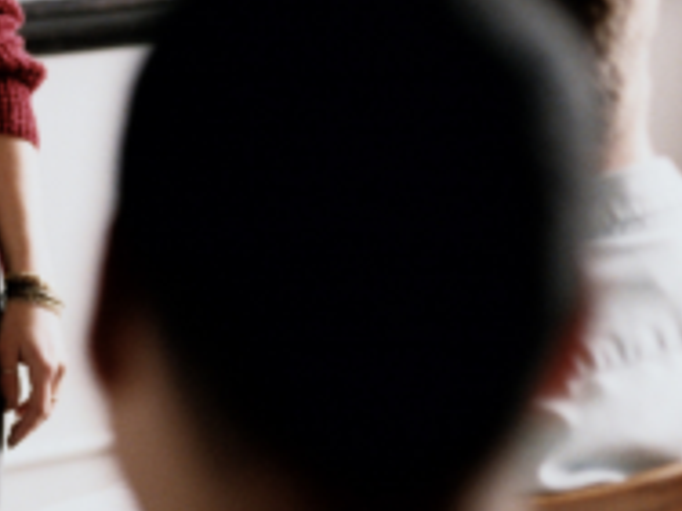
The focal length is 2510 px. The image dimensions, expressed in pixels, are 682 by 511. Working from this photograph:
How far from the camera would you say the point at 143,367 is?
2.39 feet

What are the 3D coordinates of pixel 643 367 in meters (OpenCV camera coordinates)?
(0.17, 0.06, 1.41)

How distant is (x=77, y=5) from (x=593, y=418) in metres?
2.16

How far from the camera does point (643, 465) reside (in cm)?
142

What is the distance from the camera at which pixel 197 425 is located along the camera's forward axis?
2.34 feet

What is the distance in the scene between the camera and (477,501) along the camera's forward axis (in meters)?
0.71

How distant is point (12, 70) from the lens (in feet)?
7.92

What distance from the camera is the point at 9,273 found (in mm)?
2418

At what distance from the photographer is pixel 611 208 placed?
1.40m

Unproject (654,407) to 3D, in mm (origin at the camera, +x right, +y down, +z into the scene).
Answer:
(177, 86, 1416)

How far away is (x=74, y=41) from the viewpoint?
138 inches

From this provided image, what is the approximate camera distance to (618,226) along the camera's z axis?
1.40 meters

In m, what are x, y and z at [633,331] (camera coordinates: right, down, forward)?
(0.16, 0.04, 1.40)
